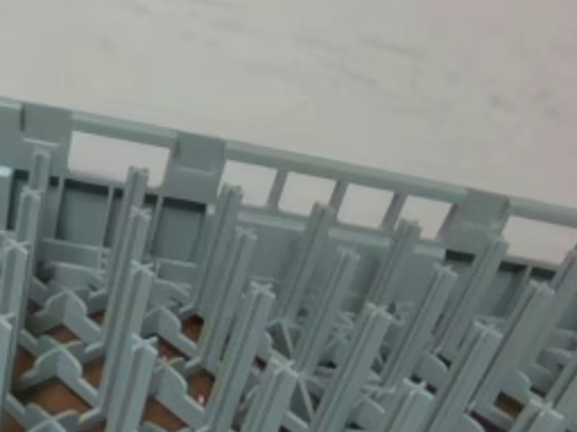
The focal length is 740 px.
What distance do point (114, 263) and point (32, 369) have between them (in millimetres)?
99

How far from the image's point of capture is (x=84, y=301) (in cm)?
40.5

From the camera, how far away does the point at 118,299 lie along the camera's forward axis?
1.265ft

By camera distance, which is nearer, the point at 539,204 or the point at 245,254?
the point at 245,254

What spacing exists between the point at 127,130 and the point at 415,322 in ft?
0.655

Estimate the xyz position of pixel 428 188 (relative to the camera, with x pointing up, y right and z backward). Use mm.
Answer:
(15, 83, -489)

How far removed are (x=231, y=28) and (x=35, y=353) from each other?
0.312m

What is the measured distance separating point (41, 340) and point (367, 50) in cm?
35.1

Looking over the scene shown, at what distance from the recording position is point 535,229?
1.954ft

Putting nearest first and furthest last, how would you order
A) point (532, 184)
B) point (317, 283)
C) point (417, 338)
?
1. point (417, 338)
2. point (317, 283)
3. point (532, 184)

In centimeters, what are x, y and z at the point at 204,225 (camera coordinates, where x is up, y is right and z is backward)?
(-0.6, -5.3, -45.8)

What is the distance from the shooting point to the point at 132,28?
55.5 centimetres

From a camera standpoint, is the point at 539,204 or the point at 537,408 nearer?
the point at 537,408

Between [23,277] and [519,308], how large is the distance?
27.9 centimetres

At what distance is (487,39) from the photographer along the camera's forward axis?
23.82 inches

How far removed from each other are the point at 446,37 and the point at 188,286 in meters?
0.286

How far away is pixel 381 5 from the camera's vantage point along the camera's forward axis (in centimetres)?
58.1

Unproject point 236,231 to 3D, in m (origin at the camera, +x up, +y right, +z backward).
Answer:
(-0.009, -0.031, -0.427)

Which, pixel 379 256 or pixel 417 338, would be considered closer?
pixel 417 338

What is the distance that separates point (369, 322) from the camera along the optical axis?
0.365 m

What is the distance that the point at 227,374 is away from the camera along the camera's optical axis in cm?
34.0

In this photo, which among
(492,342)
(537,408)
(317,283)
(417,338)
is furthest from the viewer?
(317,283)

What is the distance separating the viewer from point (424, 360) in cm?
46.5
